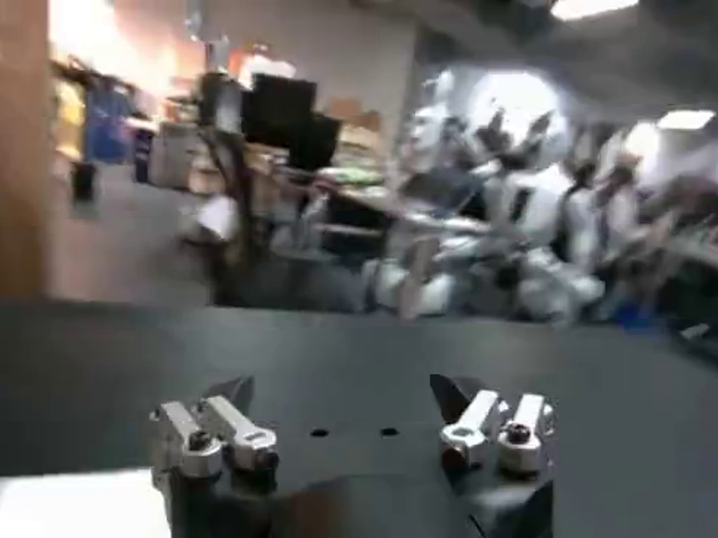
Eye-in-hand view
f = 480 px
Prompt: Is point (x=38, y=168) nearer to the camera than point (x=458, y=25), or the other way round?
Response: Point (x=38, y=168)

Prompt: Tell me the distance from the camera to point (x=459, y=186). Report lengths in metres.
Response: 2.06m

Prompt: What's the difference between how far point (x=446, y=37) is and how far point (x=424, y=370) is from the camera? Report lengths in metres.
Response: 5.74m

Prompt: How far away does point (x=367, y=35) sit from the point where this was shot? Report lengths in metres.
Response: 6.15m

Prompt: Point (x=391, y=57) to point (x=459, y=186), how far? Report lengths in metres.
Response: 4.83m

Prompt: Estimate how far from the lens point (x=391, y=57) is. Report lengths in metres.
Response: 6.27m

